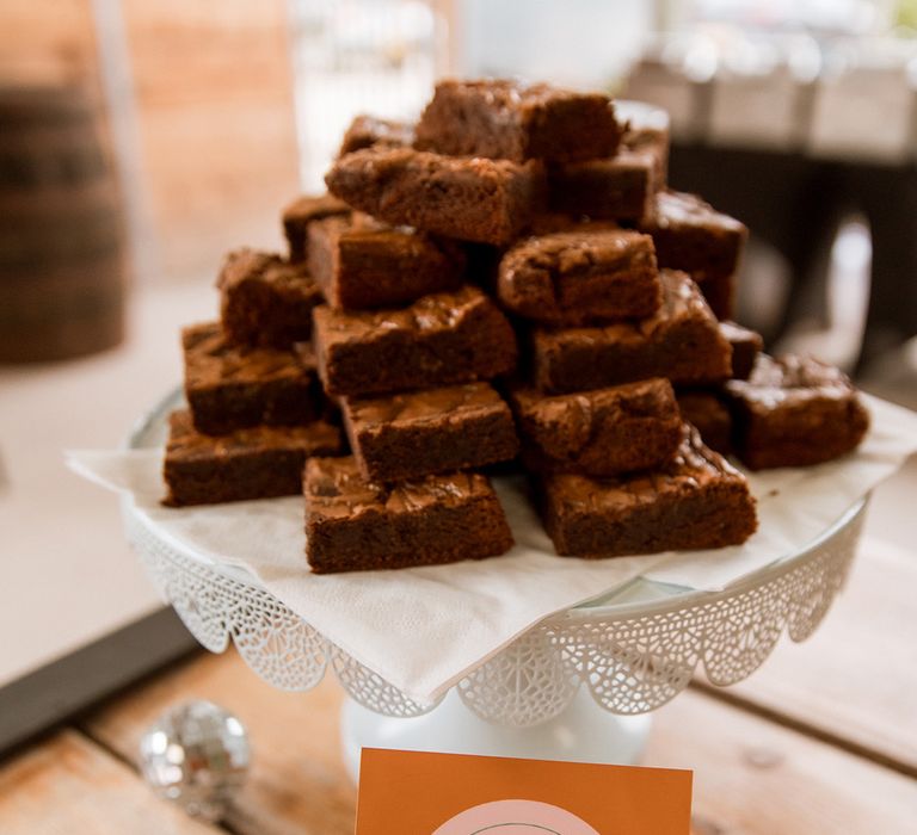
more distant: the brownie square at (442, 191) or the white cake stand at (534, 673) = the brownie square
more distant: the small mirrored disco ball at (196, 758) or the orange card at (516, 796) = the small mirrored disco ball
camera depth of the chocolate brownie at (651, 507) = 19.4 inches
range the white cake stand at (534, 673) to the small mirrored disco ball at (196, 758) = 6.0 inches
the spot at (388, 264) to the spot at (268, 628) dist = 5.8 inches
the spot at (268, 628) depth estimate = 18.4 inches
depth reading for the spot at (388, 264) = 20.7 inches
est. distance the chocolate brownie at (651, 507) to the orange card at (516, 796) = 4.5 inches
